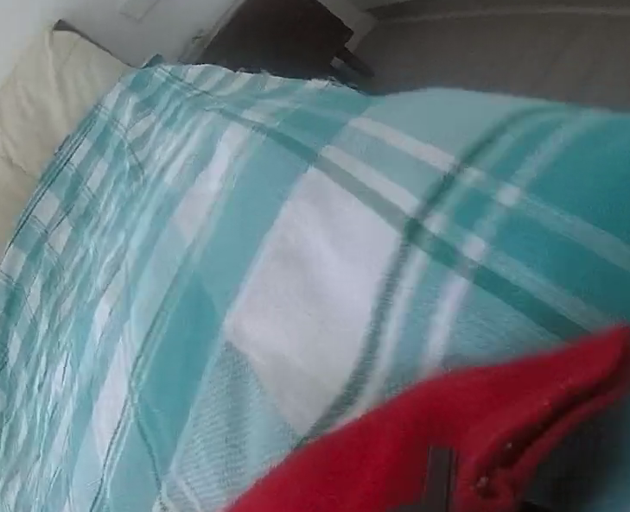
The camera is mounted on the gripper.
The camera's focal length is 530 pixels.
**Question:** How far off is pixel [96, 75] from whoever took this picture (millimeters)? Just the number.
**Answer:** 1437

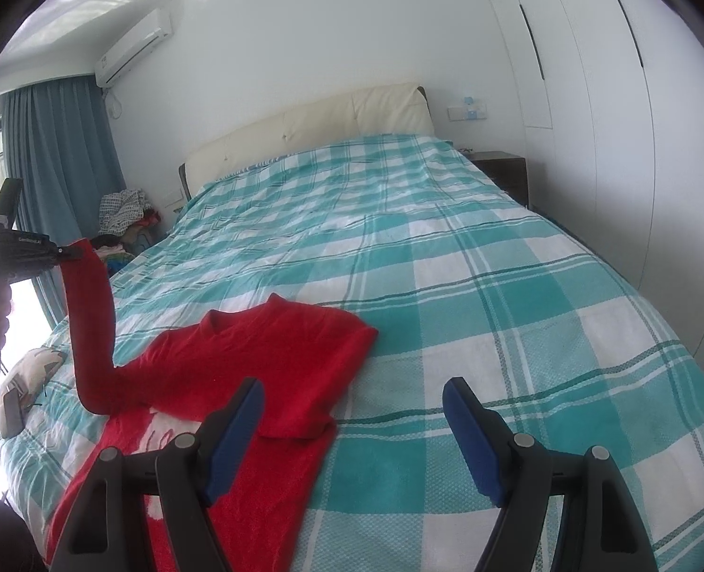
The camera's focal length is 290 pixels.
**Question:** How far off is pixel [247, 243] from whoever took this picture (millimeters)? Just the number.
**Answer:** 859

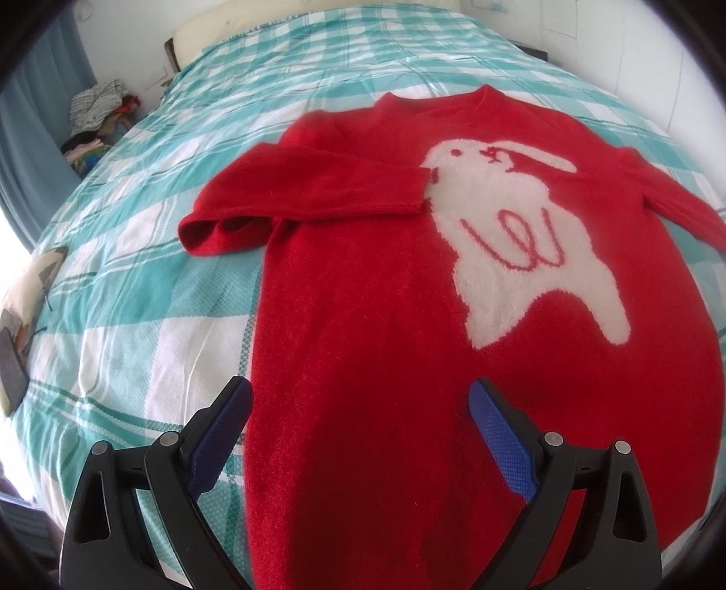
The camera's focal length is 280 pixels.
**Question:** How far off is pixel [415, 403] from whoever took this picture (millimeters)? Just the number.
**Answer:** 114

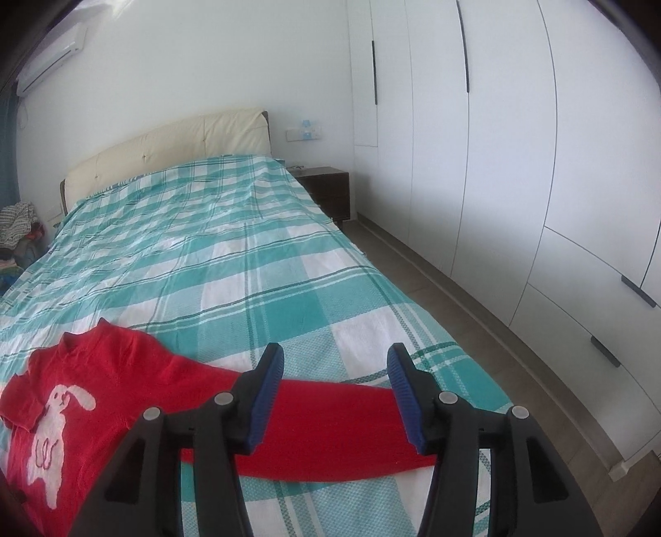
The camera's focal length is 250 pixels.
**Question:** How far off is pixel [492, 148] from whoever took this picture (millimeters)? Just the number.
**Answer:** 682

